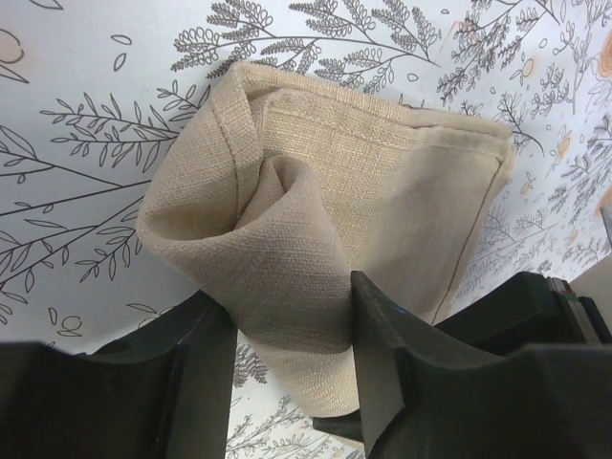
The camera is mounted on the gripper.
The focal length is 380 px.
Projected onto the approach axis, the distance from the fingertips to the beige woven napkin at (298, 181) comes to 0.6 cm.
